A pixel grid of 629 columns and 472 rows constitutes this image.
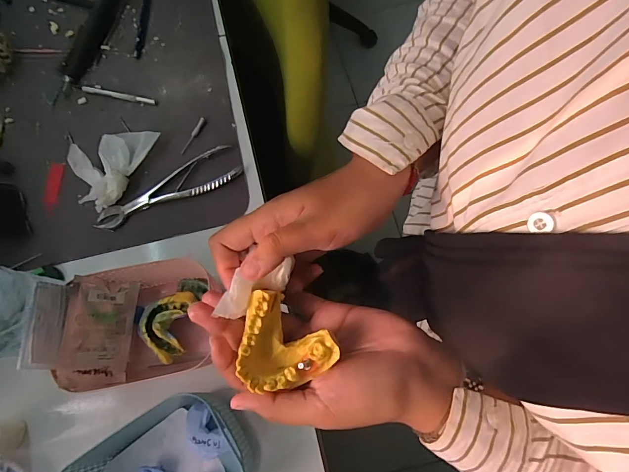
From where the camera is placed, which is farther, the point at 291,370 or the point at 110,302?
the point at 110,302

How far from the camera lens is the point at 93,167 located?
1.651 ft

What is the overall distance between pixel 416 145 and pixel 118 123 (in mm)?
462

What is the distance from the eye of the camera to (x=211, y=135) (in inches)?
20.67

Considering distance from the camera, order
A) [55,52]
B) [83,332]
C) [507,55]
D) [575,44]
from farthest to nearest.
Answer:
[55,52] > [83,332] > [507,55] > [575,44]

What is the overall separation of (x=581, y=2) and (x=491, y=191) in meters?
0.088

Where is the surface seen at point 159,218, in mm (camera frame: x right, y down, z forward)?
(-202, -22, 499)

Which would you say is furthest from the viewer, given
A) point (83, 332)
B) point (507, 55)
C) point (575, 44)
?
point (83, 332)

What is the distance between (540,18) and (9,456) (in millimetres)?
612

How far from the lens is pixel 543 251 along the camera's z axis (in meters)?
0.172

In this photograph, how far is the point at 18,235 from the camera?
497 mm

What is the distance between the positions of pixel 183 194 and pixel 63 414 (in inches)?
11.96

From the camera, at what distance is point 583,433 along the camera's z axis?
170 mm

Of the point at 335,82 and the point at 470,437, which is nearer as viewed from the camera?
the point at 470,437

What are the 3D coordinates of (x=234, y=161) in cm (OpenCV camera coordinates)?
(-10.7, -10.0, 51.4)

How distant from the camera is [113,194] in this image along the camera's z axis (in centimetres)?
49.4

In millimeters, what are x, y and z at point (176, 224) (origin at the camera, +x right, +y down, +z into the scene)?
(-179, -15, 498)

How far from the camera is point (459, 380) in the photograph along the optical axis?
0.228 meters

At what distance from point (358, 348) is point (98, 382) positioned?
0.313 m

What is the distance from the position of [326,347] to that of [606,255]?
0.471 ft

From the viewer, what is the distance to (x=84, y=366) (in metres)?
0.392

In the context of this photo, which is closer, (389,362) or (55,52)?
(389,362)

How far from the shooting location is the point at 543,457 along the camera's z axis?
224mm
